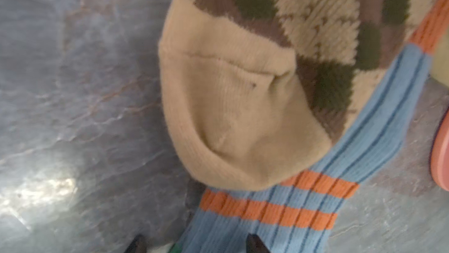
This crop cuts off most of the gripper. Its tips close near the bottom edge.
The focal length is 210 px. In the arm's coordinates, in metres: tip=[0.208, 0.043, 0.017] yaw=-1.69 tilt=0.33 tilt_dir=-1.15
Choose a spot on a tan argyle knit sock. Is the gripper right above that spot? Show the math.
Tan argyle knit sock: pixel (233, 104)
Where the gripper would land: (195, 248)
Gap right in the image ~ 0.008 m
Gap up in the image ~ 0.064 m
Image right, in the arm's axes = (cos(yaw), sin(yaw)) = (cos(-1.69), sin(-1.69)) = (-0.119, -0.993)
Image up, in the arm's axes = (-sin(yaw), cos(yaw)) = (0.993, -0.119)
Move = gap right * image right + gap up * image up = 0.008 * (-0.119, -0.993) + 0.064 * (0.993, -0.119) = (0.063, -0.016) m
New position = tip + move = (0.208, 0.043) + (0.063, -0.016) = (0.271, 0.027) m
Distance to move = sqrt(0.063**2 + (-0.016)**2) = 0.065 m
Lined up (within 0.02 m)? 0.065 >= 0.02, so no
